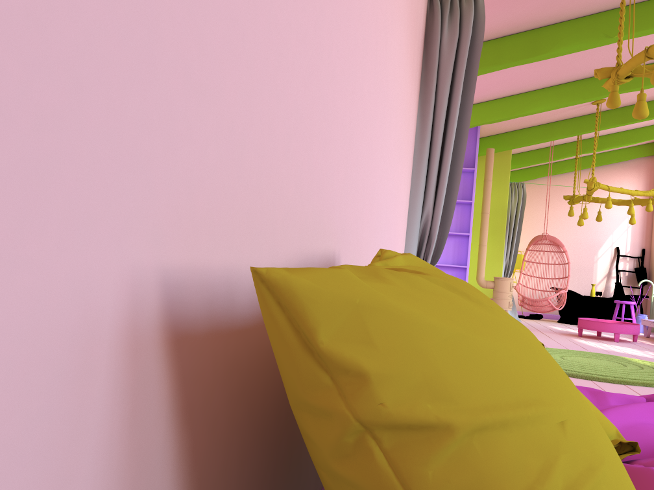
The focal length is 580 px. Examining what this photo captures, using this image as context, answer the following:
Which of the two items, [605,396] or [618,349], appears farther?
[618,349]

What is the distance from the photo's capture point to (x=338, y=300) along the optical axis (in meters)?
0.63

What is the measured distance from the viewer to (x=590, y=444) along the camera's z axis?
766mm

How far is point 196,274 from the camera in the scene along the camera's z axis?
2.49 ft

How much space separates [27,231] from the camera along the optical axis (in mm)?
454

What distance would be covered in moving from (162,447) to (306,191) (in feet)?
2.27

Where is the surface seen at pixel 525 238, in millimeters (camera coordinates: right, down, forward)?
(4566, -156, 13258)

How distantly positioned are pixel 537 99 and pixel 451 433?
7474 millimetres

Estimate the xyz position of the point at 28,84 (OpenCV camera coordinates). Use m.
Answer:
(-0.23, -0.12, 0.44)

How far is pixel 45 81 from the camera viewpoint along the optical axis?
463 millimetres

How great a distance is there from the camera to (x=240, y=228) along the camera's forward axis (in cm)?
90

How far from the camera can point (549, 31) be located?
5419 millimetres

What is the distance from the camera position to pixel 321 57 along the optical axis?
1.30m

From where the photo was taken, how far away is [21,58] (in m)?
0.44

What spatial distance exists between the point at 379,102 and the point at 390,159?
0.48 meters

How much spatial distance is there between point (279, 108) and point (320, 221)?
42cm

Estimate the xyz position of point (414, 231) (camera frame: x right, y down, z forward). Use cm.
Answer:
(58, -9, 377)

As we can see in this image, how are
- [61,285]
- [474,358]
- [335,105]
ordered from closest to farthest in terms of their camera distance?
[61,285] → [474,358] → [335,105]

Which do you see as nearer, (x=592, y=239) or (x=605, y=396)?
(x=605, y=396)

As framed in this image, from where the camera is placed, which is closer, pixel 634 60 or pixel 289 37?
pixel 289 37

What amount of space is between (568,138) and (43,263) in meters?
11.4

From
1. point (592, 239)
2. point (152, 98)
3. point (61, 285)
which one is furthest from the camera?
point (592, 239)

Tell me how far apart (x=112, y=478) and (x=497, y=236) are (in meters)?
10.2
